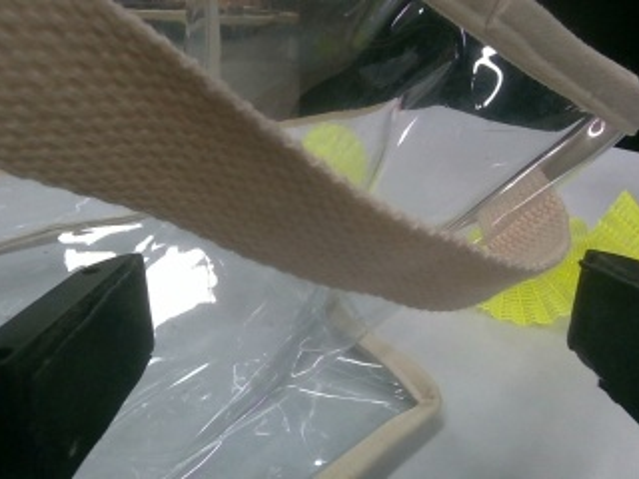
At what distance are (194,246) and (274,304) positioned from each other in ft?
0.263

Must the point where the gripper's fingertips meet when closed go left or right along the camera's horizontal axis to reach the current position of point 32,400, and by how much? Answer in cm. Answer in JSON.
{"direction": "left", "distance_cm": 4.4}

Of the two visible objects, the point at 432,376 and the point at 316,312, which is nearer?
the point at 432,376

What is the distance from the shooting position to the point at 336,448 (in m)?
0.157

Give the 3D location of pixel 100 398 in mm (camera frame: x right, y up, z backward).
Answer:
(-34, -25, -68)

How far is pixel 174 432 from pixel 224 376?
3.1cm

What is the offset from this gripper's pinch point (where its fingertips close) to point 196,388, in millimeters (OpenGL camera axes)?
(-59, -53, -62)

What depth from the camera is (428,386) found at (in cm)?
17.8

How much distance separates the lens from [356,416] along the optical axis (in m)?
0.169

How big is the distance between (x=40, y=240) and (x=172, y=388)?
0.159 meters

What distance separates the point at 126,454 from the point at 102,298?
0.105 m

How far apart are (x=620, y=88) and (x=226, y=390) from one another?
16.7 cm

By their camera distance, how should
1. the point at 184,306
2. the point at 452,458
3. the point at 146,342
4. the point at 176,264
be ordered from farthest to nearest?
1. the point at 176,264
2. the point at 184,306
3. the point at 452,458
4. the point at 146,342

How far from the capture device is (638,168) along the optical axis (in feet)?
1.568

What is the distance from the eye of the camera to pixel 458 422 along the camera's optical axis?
0.175 m

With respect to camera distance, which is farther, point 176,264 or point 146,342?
point 176,264

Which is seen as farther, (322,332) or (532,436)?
(322,332)

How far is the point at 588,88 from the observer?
117mm

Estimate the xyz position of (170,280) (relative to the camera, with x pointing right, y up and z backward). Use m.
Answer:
(-0.085, -0.023, -0.245)

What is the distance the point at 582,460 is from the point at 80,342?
181 millimetres

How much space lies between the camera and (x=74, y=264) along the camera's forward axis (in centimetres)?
25.5

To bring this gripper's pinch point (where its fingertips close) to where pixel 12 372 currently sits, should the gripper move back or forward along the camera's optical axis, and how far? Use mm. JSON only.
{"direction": "back", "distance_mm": 62}

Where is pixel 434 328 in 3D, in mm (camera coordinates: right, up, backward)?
(60, -46, -226)

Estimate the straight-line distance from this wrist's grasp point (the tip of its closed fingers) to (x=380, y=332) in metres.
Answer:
0.117

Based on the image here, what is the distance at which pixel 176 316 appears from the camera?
0.717ft

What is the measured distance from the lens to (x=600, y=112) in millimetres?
123

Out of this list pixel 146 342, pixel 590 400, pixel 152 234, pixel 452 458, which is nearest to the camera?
pixel 146 342
